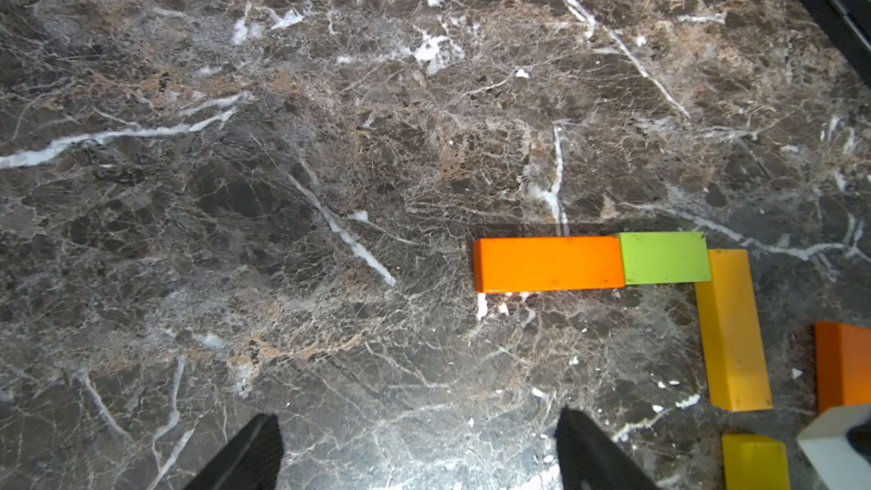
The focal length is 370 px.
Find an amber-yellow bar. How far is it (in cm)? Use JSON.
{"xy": [733, 330], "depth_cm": 22.3}
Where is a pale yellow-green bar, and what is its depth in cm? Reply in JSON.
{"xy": [664, 258], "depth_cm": 22.4}
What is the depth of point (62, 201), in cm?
18.9
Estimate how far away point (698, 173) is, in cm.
25.6
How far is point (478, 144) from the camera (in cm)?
23.3
